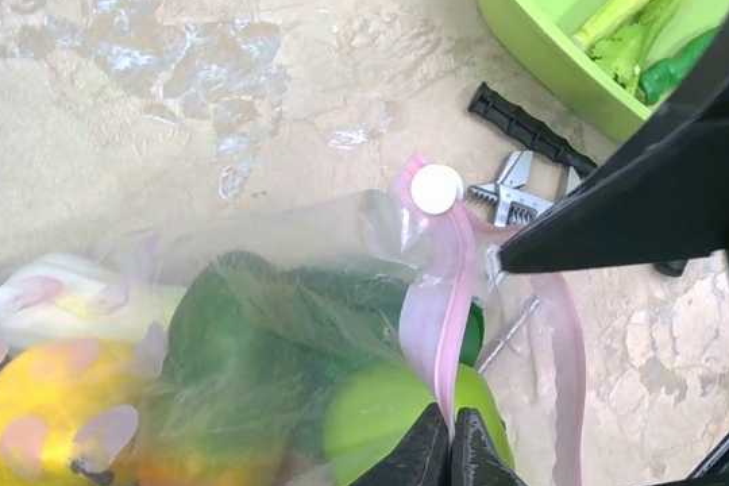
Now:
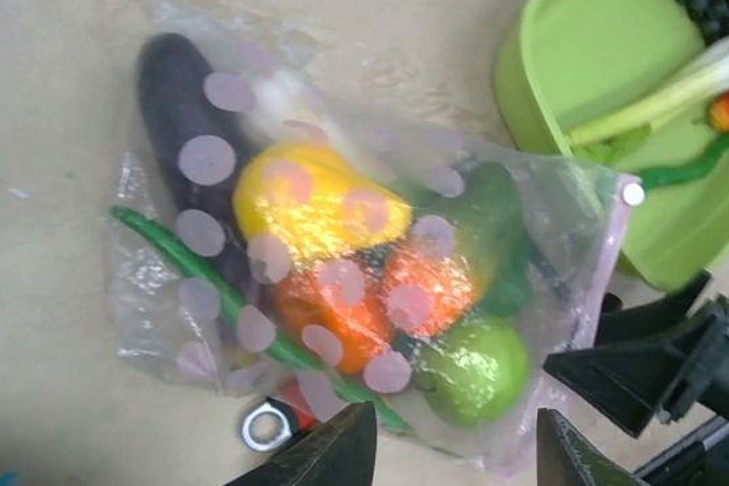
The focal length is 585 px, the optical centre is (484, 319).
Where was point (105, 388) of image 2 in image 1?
hidden
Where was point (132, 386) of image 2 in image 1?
hidden
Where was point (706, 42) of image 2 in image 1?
out of view
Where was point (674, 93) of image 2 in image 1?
out of view
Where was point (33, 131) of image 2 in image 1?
[39, 222]
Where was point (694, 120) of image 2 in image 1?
out of view
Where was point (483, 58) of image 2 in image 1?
out of view
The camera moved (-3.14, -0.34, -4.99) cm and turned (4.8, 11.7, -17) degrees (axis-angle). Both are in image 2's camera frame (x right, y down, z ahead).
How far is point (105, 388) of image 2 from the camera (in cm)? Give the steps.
Match in image 1: hidden, so can't triangulate
Depth by eye ≈ 34.5 cm
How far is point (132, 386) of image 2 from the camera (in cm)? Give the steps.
Match in image 1: hidden, so can't triangulate
Depth by eye ≈ 35.2 cm
